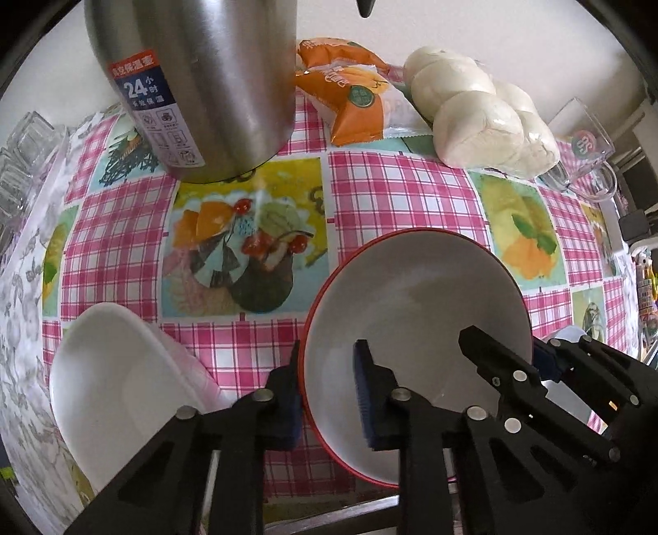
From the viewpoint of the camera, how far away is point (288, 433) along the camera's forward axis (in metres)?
0.067

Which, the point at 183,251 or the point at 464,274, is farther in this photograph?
the point at 183,251

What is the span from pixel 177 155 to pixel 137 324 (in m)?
0.114

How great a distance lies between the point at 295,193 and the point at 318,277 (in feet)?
0.202

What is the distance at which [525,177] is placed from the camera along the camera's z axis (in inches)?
7.28

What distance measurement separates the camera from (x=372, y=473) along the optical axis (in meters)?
0.079

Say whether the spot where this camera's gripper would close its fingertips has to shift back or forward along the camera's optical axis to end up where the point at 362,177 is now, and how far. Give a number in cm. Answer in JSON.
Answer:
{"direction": "forward", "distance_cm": 4.0}

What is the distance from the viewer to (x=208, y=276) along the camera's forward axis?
146 mm

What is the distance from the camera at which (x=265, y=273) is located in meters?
0.151

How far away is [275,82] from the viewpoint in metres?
0.115

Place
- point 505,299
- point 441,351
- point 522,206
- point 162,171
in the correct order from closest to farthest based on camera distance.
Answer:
point 505,299
point 441,351
point 162,171
point 522,206

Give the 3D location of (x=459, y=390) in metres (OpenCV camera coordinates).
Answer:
(0.078, 0.063, 0.124)

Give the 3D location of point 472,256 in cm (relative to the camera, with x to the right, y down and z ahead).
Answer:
(6.8, -1.2, 10.4)

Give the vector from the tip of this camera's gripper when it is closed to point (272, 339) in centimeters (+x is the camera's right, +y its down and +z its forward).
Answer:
(-3.3, -0.2, 1.3)

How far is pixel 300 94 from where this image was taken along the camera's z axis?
0.189 meters

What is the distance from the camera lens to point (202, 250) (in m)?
0.150

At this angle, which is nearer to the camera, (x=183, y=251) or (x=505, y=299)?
(x=505, y=299)

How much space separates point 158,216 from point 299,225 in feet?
0.354

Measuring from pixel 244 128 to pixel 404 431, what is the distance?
6.79 inches

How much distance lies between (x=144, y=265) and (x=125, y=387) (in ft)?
0.292

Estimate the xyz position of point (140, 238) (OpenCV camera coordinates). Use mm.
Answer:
(-138, -33, 147)

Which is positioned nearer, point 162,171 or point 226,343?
point 226,343

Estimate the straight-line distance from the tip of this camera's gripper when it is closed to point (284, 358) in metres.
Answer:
0.029

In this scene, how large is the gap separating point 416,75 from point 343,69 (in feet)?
0.231

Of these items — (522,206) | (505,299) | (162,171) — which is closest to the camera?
(505,299)

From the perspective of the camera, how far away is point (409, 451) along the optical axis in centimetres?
5.4

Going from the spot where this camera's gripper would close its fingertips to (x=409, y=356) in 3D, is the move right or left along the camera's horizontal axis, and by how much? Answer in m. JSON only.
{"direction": "right", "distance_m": 0.049}
